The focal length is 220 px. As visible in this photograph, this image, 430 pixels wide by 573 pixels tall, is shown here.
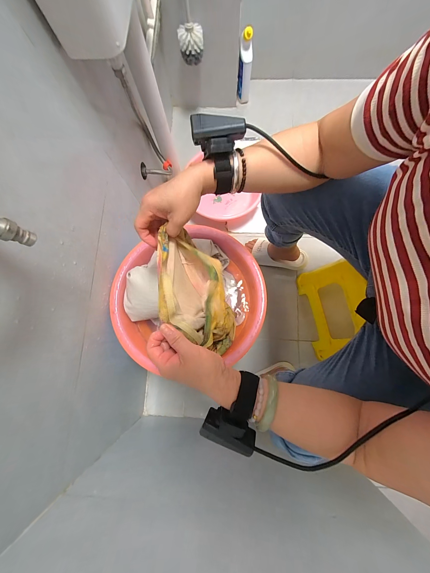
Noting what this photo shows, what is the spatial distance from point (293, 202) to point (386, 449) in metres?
0.366

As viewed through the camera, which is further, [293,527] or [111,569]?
[293,527]

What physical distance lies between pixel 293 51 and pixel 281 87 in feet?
0.358

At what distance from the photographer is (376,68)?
3.030 feet

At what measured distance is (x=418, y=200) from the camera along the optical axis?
19.4 centimetres

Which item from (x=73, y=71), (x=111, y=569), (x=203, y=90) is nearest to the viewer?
(x=111, y=569)

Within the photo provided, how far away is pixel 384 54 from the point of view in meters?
0.885

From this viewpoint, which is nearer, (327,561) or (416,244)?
(416,244)

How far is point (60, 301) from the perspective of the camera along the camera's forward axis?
1.203 feet

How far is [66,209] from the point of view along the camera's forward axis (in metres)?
0.387

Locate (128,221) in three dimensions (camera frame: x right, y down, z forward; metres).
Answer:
(-0.232, -0.173, 0.591)

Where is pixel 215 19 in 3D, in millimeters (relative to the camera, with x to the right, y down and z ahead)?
(3, -918, 779)

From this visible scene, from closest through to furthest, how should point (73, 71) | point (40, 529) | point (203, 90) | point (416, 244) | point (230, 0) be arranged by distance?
point (416, 244), point (40, 529), point (73, 71), point (230, 0), point (203, 90)

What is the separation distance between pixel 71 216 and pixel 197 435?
24.20 inches

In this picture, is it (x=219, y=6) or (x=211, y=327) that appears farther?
(x=219, y=6)

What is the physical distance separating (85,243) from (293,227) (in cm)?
41.9

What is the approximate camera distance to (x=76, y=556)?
273mm

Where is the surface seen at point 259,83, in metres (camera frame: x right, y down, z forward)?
(0.193, -0.865, 0.950)

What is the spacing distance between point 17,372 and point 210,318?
0.936 feet

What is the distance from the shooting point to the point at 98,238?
47.1 cm

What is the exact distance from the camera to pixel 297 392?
0.285m

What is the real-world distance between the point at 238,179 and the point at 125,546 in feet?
1.775

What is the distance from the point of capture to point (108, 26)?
13.03 inches
